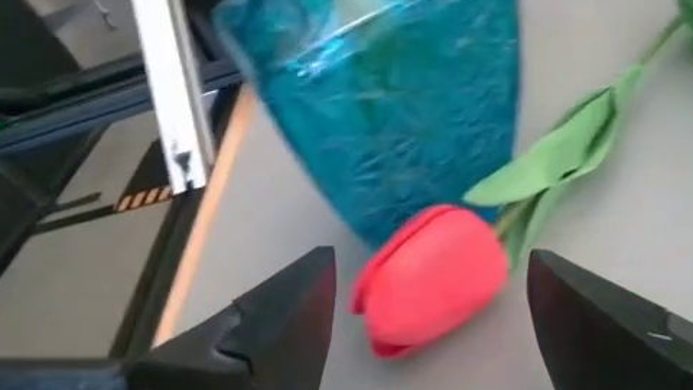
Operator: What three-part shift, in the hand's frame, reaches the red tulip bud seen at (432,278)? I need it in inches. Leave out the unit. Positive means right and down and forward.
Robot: (+0.0, +0.4, +0.4)
